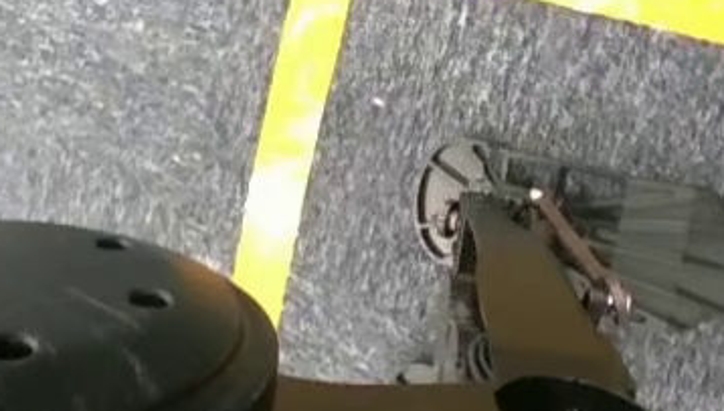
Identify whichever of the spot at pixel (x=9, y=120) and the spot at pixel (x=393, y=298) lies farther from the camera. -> the spot at pixel (x=9, y=120)
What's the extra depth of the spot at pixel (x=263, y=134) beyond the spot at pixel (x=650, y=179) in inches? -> 5.7 inches
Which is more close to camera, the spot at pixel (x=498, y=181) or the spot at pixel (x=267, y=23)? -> the spot at pixel (x=498, y=181)
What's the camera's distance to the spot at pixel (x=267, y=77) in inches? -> 23.6 inches
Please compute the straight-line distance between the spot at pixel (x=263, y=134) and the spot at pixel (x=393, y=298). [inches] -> 5.7 inches
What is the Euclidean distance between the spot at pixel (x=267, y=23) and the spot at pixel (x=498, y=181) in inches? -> 8.0 inches
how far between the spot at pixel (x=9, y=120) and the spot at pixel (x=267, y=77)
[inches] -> 11.8 inches
